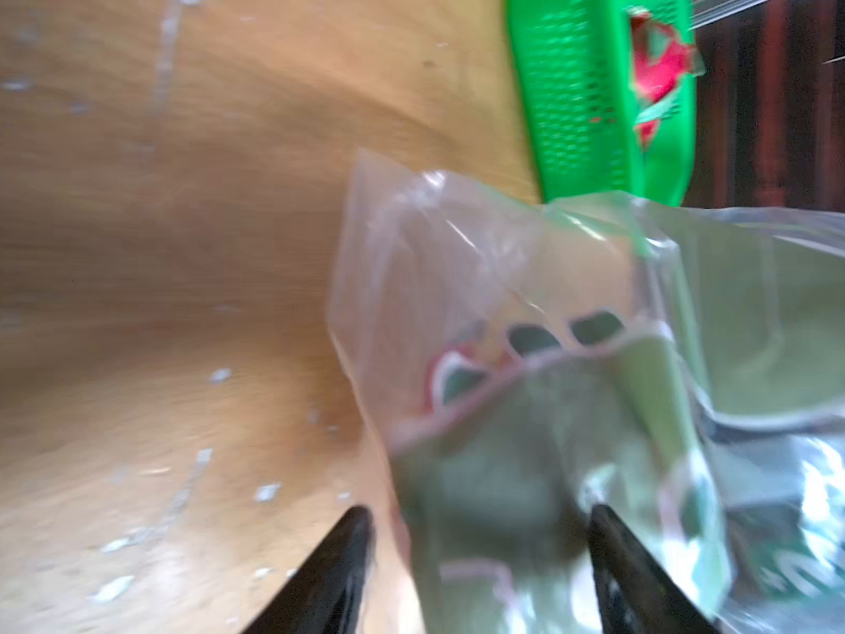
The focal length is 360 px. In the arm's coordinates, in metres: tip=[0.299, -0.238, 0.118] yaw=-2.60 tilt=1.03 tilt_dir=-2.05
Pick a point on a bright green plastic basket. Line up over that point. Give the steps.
Bright green plastic basket: pixel (570, 36)
Going straight down, the gripper lands at: (276, 444)
Error right in the picture ~ 0.174 m
Error up in the picture ~ 0.242 m
Picture right, in the arm's axes = (cos(yaw), sin(yaw)) = (cos(-2.60), sin(-2.60)) = (-0.857, -0.516)
Picture up, in the arm's axes = (-sin(yaw), cos(yaw)) = (0.516, -0.857)
Move = error right * picture right + error up * picture up = 0.174 * (-0.857, -0.516) + 0.242 * (0.516, -0.857) = (-0.024, -0.297) m
Goal = tip + move = (0.299, -0.238) + (-0.024, -0.297) = (0.275, -0.535) m
Distance to move = sqrt((-0.024)**2 + (-0.297)**2) = 0.298 m
Lined up before moving (within 0.02 m)? 0.298 >= 0.02, so no
